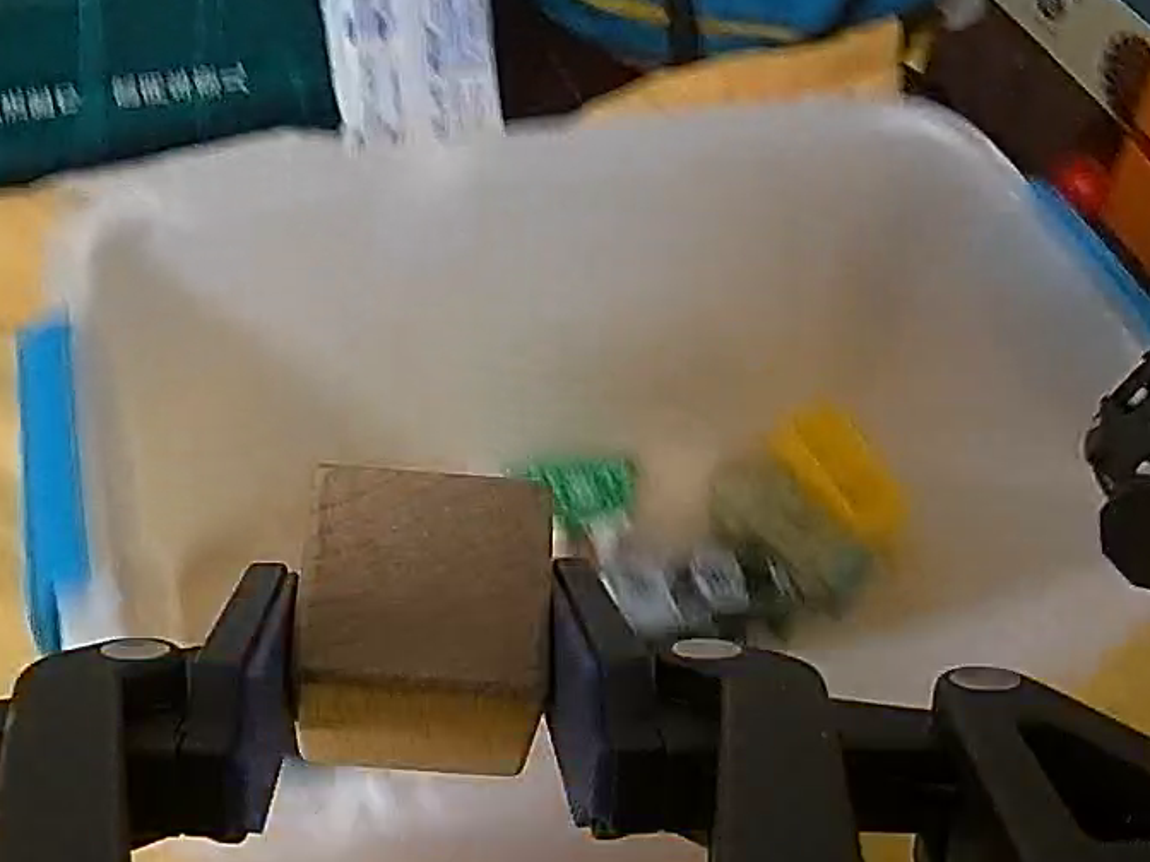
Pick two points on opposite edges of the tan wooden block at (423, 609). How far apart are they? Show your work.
True size ~ 3.5 cm
Edge pixels: (413, 767), (432, 472)
Size in pixels = sqrt((432 - 413)**2 + (767 - 472)**2) = 296 px
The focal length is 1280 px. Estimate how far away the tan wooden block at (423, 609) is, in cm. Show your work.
Distance = focal length * true size / size in pixels = 1280 * 3.5 / 296 = 15.1 cm
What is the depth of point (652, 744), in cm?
10.5
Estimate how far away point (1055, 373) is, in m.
0.330
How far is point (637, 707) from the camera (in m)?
0.109
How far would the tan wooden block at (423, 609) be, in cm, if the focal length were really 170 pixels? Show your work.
Distance = focal length * true size / size in pixels = 170 * 3.5 / 296 = 2.0 cm
